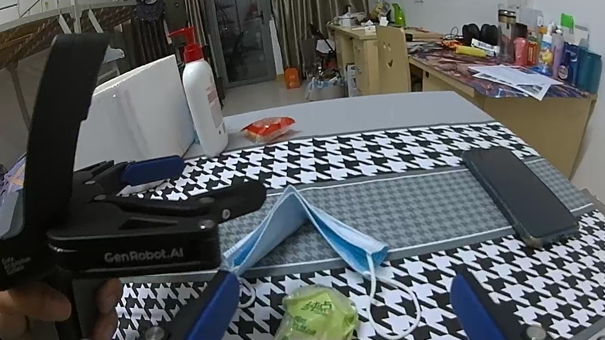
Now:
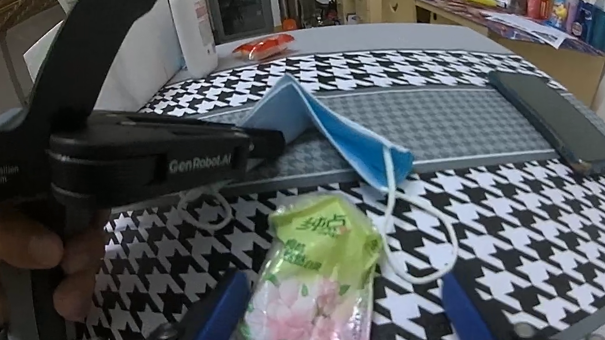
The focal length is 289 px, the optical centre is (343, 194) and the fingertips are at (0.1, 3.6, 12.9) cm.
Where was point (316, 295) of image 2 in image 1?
out of view
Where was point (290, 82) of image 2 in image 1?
[292, 192]
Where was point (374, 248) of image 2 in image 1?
[351, 321]
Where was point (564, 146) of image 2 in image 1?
[518, 224]
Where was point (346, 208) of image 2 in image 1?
[332, 297]
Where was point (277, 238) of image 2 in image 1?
[288, 313]
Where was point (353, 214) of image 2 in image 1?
[336, 301]
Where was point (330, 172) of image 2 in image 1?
[324, 260]
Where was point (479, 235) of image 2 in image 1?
[431, 308]
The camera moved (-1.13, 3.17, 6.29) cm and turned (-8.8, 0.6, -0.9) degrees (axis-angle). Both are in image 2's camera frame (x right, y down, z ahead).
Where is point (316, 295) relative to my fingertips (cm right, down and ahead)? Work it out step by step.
Match in image 1: out of view, so can't triangulate
Depth by eye ~ 10.2 cm
Right of the camera = (x - centre x) * depth / focal length = (316 - 343) * 10.2 / 289 = -1.0 cm
Down from the camera = (y - centre y) * depth / focal length = (295 - 194) * 10.2 / 289 = 3.6 cm
From the fingertips = (right, down, depth) - fingertips = (-1.0, 3.6, 10.2) - (0.1, 3.6, 12.9) = (-1.1, 0.0, -2.7) cm
Between the fingers? maybe
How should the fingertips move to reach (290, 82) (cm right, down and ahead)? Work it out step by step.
Match in image 1: (292, 192)
Lens distortion: too large to triangulate
Depth by eye ~ 17.0 cm
Right of the camera ~ -3.4 cm
Down from the camera ~ -7.1 cm
From the fingertips = (right, down, depth) - fingertips = (-3.4, -7.1, 17.0) - (0.1, 3.6, 12.9) = (-3.5, -10.7, 4.1) cm
Between the fingers? no
